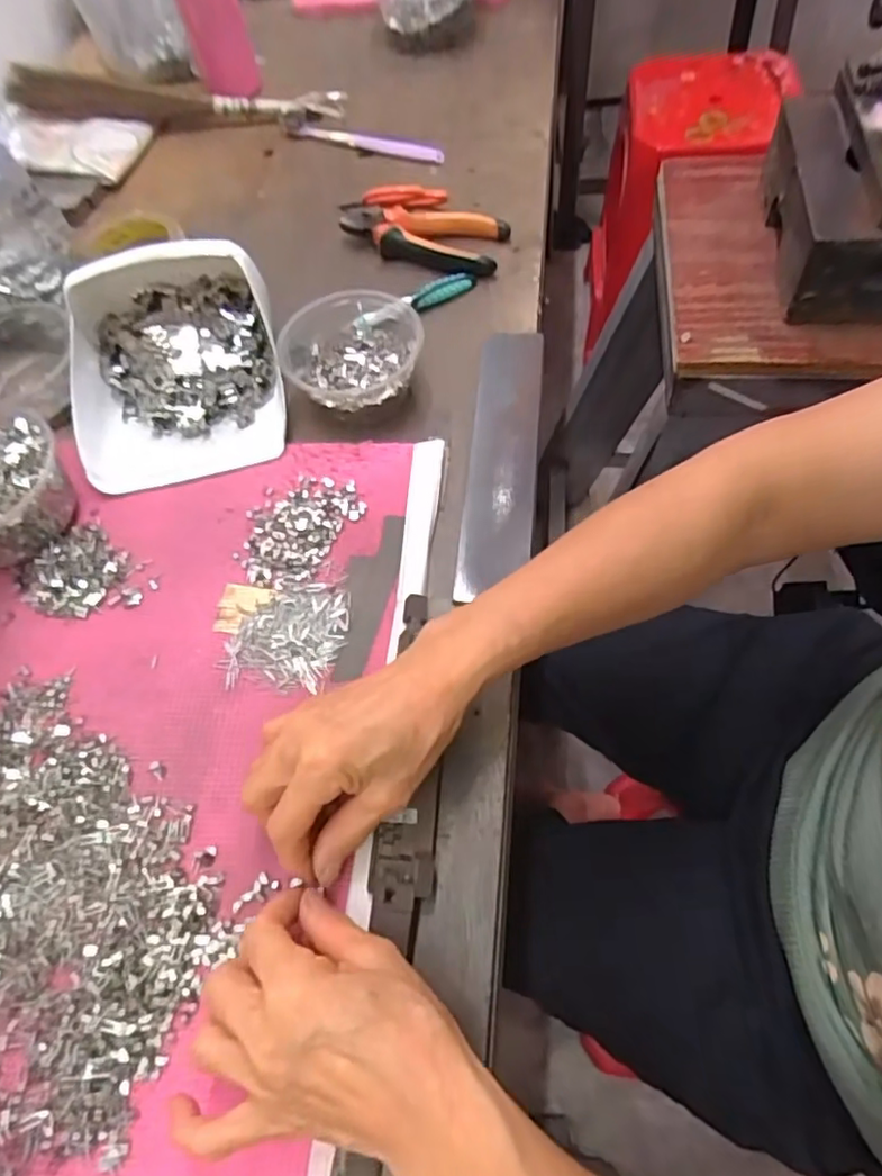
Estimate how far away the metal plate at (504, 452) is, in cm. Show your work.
Opposite edges: (518, 333), (489, 588)
Physical span across the view ≈ 18.9 cm
Apparent span = √((518 - 489)² + (588 - 333)²) = 257 px
Focal length ≈ 690 px
Distance = focal length · physical span / apparent span = 690 · 18.9 / 257 = 50.7 cm
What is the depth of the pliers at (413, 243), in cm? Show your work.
Opposite edges: (343, 210), (507, 242)
Physical span across the view ≈ 15.0 cm
Apparent span = √((507 - 343)² + (242 - 210)²) = 167 px
Distance = focal length · physical span / apparent span = 690 · 15.0 / 167 = 62.0 cm
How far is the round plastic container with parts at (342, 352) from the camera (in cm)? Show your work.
Opposite edges: (276, 346), (422, 346)
Physical span across the view ≈ 11.4 cm
Apparent span = 422 - 276 = 146 px
Distance = focal length · physical span / apparent span = 690 · 11.4 / 146 = 53.9 cm
